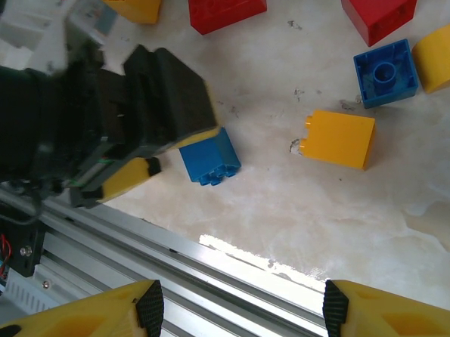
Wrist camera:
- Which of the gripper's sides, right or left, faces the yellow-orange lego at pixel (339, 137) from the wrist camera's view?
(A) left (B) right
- (B)
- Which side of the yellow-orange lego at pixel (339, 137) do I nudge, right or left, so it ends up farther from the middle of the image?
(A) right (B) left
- (B)
